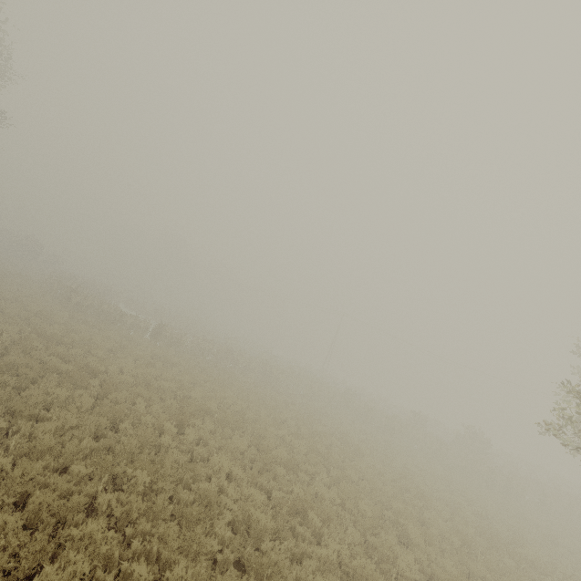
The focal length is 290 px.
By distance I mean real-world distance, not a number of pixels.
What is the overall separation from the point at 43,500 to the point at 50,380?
637 cm

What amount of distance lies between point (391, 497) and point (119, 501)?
11.1 meters

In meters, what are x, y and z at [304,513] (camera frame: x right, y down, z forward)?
(0.41, 6.65, 8.70)

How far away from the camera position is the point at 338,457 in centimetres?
1406

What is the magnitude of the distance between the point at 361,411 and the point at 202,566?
23.2 m

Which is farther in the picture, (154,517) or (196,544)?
(154,517)

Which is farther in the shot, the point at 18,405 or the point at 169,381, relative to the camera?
the point at 169,381

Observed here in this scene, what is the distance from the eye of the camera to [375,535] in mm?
9447

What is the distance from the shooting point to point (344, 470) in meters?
13.3

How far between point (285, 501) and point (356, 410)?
19.5 m

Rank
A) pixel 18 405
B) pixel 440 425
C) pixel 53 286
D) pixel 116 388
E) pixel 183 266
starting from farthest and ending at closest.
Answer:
1. pixel 183 266
2. pixel 440 425
3. pixel 53 286
4. pixel 116 388
5. pixel 18 405

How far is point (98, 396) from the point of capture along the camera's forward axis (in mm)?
11067

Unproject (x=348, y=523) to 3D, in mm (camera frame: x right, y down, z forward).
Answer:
(1814, 7267, 9063)

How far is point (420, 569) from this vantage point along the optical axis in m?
8.56

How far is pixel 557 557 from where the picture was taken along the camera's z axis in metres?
13.4

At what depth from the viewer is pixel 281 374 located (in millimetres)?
26794

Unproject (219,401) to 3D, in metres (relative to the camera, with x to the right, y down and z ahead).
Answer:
(-3.60, 5.66, 14.77)

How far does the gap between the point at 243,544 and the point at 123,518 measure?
9.22 ft

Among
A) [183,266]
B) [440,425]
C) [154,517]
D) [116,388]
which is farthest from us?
[183,266]

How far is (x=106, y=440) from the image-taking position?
7.99 meters

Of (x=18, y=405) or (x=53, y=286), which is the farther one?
(x=53, y=286)
